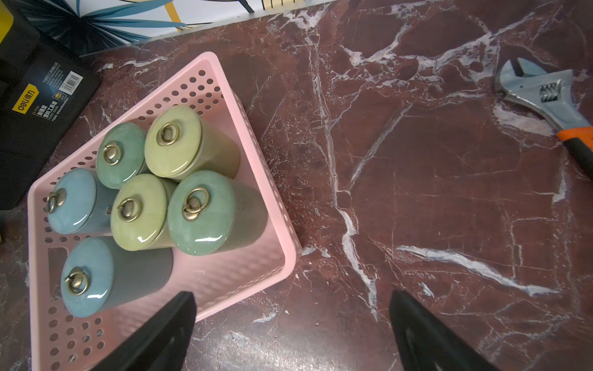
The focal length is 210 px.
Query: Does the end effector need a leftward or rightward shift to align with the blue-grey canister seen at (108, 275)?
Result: left
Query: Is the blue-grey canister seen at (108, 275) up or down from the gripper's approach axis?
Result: down
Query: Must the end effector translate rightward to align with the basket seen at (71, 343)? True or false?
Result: false
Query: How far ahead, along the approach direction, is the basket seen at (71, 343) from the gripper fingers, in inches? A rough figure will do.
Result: 4 in
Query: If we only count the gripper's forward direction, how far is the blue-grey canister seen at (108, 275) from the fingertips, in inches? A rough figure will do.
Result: 4 in
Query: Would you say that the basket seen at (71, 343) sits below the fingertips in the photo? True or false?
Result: true
